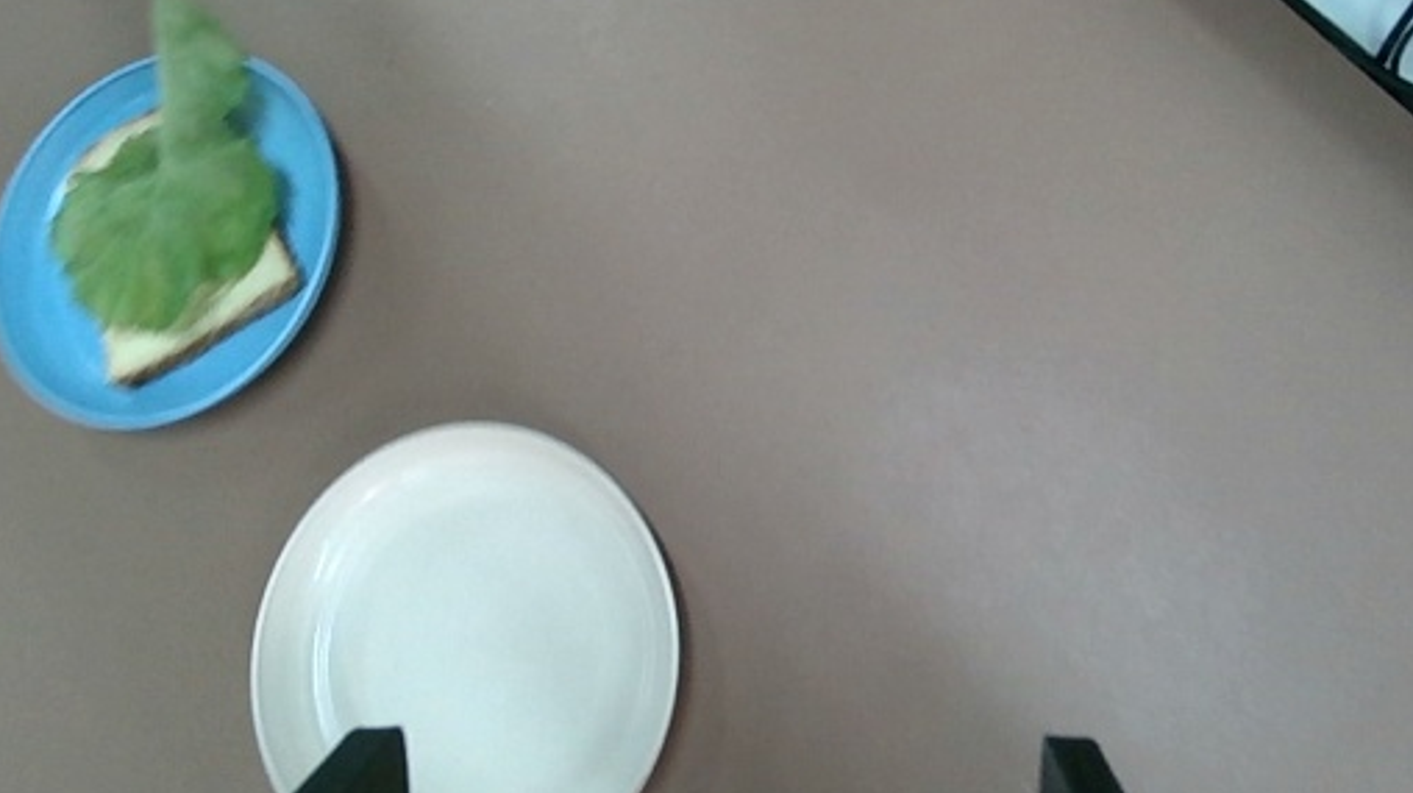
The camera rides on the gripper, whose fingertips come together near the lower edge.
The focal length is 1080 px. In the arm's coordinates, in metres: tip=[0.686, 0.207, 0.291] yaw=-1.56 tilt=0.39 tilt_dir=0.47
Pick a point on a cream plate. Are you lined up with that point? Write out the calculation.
Cream plate: at (465, 658)
Spot straight below the gripper: (905, 673)
Gap right in the image ≈ -0.196 m
Gap up in the image ≈ 0.008 m
Image right, in the arm's axes = (cos(yaw), sin(yaw)) = (cos(-1.56), sin(-1.56)) = (0.011, -1.000)
Image up, in the arm's axes = (-sin(yaw), cos(yaw)) = (1.000, 0.011)
Move = gap right × image right + gap up × image up = -0.196 × (0.011, -1.000) + 0.008 × (1.000, 0.011) = (0.006, 0.196) m
Target = tip + move = (0.686, 0.207) + (0.006, 0.196) = (0.692, 0.403) m
Distance to move = √(0.006² + 0.196²) = 0.196 m
Lined up (within 0.02 m)? 0.196 ≥ 0.02, so no
